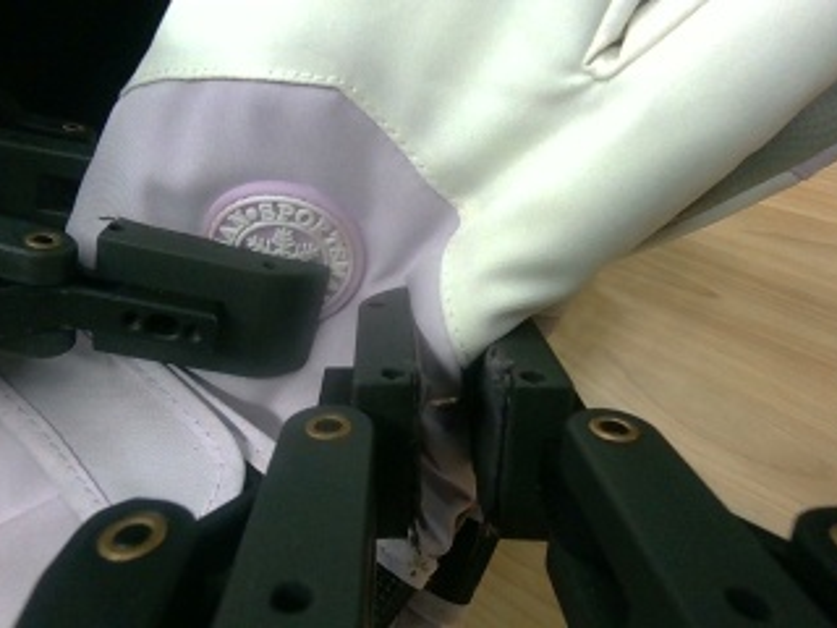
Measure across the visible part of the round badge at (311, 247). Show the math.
True size ~ 2.5 cm
Endpoints: (228, 191), (360, 280)
Size in the image = sqrt((360 - 228)**2 + (280 - 191)**2) = 159 px
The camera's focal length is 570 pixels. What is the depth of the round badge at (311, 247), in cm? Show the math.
Depth = focal length * true size / size in the image = 570 * 2.5 / 159 = 9.0 cm
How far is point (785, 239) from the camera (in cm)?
29.1
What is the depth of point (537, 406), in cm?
7.3
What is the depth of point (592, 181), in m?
0.071
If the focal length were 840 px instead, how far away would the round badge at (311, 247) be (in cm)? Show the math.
Depth = focal length * true size / size in the image = 840 * 2.5 / 159 = 13.2 cm
